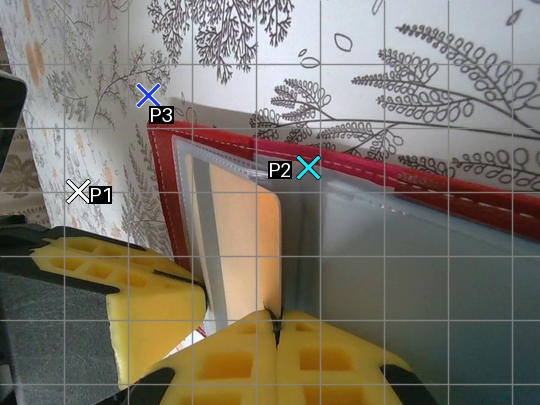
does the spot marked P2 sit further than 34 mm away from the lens yes
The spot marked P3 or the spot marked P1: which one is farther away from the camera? the spot marked P1
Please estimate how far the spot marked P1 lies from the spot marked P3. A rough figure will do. 201 mm
